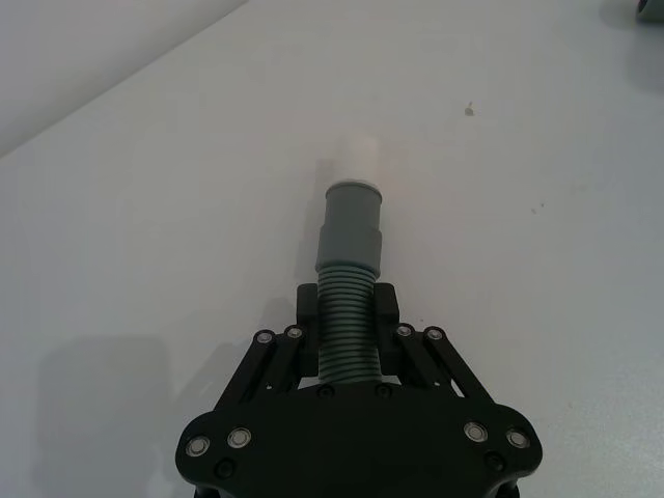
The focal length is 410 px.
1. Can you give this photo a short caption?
A black gripper holds a ribbed grey tube above a pale surface.
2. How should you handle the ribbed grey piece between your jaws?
I should grip it firmly enough to stop it slipping, but not so hard that I crush or bend its ribbed section.
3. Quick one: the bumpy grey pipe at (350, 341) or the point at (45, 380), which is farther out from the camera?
point at (45, 380)
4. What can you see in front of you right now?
I see my black gripper jaws around a grey tube with a ribbed body and a smooth end, over a pale surface with a few small marks, and part of another grey object at the top right edge.
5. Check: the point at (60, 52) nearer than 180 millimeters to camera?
no
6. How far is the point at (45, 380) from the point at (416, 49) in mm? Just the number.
259
